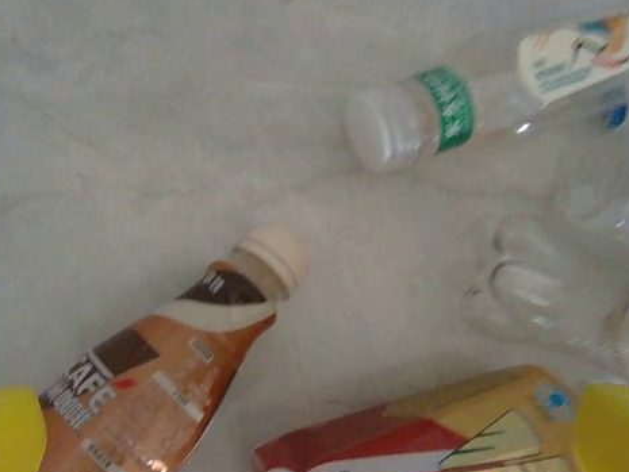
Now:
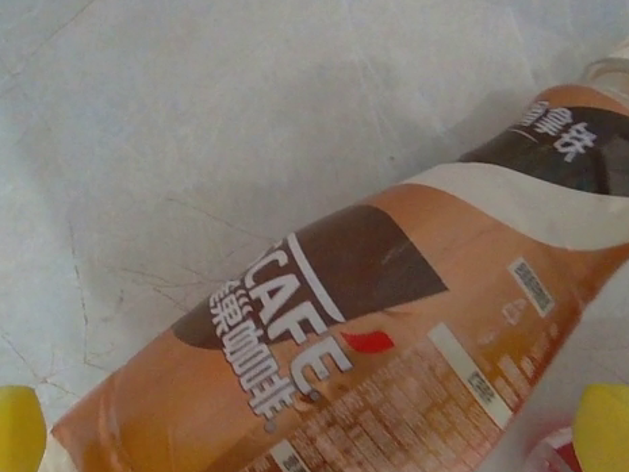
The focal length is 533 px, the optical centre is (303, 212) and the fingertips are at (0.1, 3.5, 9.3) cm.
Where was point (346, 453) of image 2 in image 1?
[117, 438]
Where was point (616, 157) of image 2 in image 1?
[233, 289]
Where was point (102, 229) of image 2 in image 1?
out of view
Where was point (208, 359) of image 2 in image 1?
[49, 412]
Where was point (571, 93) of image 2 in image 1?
[217, 264]
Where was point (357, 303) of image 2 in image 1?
[119, 368]
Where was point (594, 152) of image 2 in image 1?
[224, 288]
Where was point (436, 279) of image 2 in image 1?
[154, 352]
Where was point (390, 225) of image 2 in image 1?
[135, 333]
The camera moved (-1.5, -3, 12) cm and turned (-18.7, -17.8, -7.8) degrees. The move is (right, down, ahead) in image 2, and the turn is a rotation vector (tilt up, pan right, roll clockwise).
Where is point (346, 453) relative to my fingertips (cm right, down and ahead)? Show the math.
In image 1: (117, 438)
Lens distortion: small
With the camera's turn undone = (117, 438) rotated by (18.7, 17.8, 7.8) degrees = (283, 231)
Parallax in y = 231 − 453 = -222 px
Pixels from centre = 231 − 212 = 19 px
Depth = (focal length × move down − pixels from centre × move ahead) ÷ parallax = (533 × (-3) − 19 × 12) ÷ (-222) = (-1599 − 228) ÷ (-222) = -1827 ÷ (-222) = 8.2 cm
Right of the camera = (x − centre x) × depth ÷ focal length = (346 − 303) × 8.2 ÷ 533 = 0.7 cm
Down from the camera = (y − centre y) × depth ÷ focal length = (453 − 212) × 8.2 ÷ 533 = 3.7 cm
Offset = (right, down, depth) − fingertips = (0.7, 3.7, 8.2) − (0.1, 3.5, 9.3) = (0.6, 0.2, -1.1) cm
Is that point where the fingertips would close? yes
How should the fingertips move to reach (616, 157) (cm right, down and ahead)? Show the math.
In image 1: (233, 289)
Lens distortion: small
With the camera's turn undone = (233, 289) rotated by (18.7, 17.8, 7.8) degrees = (403, 114)
Parallax in x = 403 − 616 = -213 px
Pixels from centre = 403 − 303 = 100 px
Depth = (focal length × move right − pixels from centre × move ahead) ÷ parallax = (533 × (-1.5) − 100 × 12) ÷ (-213) = (-799.5 − 1200) ÷ (-213) = -1999.5 ÷ (-213) = 9.4 cm
Right of the camera = (x − centre x) × depth ÷ focal length = (616 − 303) × 9.4 ÷ 533 = 5.5 cm
Down from the camera = (y − centre y) × depth ÷ focal length = (157 − 212) × 9.4 ÷ 533 = -1.0 cm
Offset = (right, down, depth) − fingertips = (5.5, -1.0, 9.4) − (0.1, 3.5, 9.3) = (5.4, -4.5, 0.1) cm
Is that point where the fingertips would close? no
